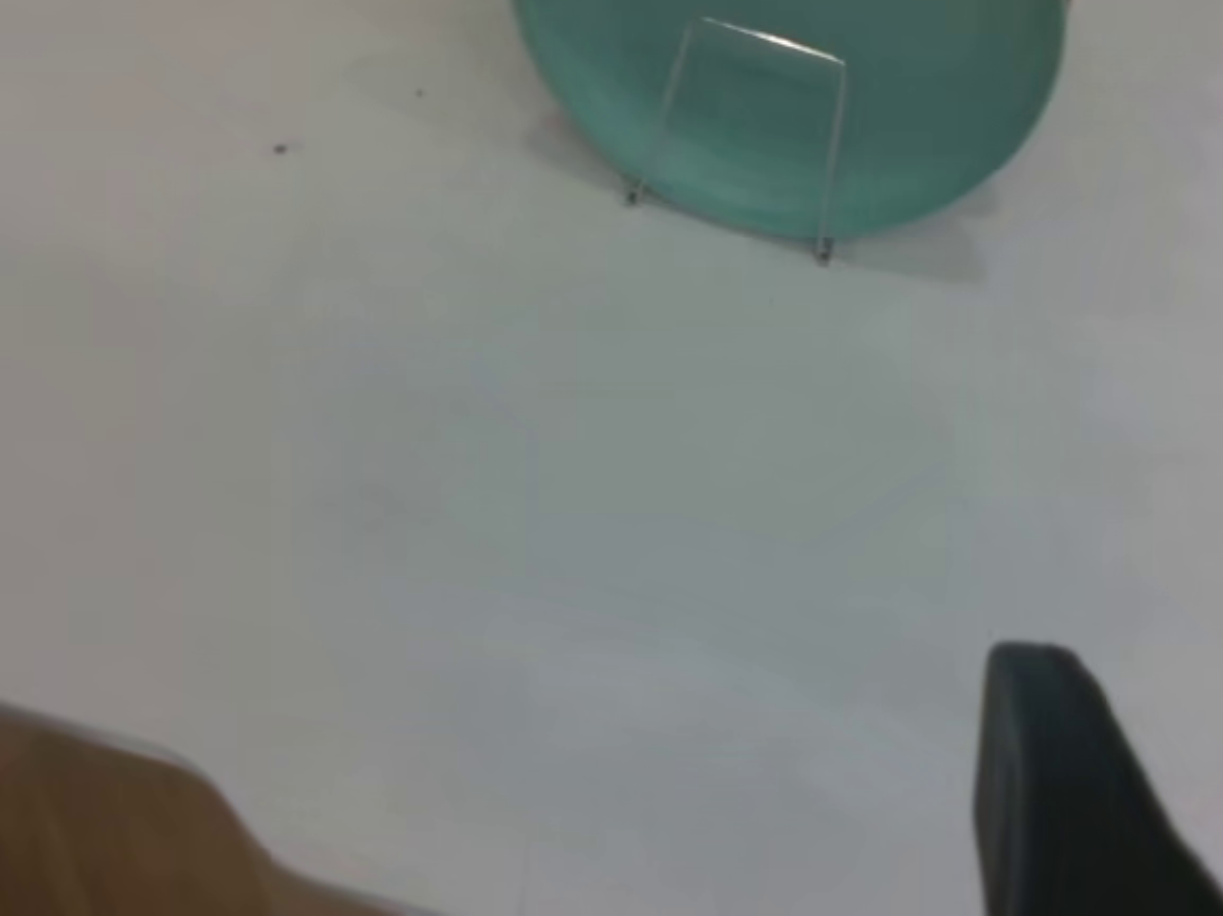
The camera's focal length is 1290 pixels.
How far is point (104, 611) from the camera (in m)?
0.44
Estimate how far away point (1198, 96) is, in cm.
60.8
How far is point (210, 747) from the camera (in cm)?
41.7
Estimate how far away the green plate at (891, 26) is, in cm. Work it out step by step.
Physical size ≈ 20.4 cm
Edge pixels: (545, 80), (1054, 80)
Apparent size = 1054 - 545 = 509 px
Distance from the camera = focal length * physical size / apparent size = 1290 * 20.4 / 509 = 51.7 cm
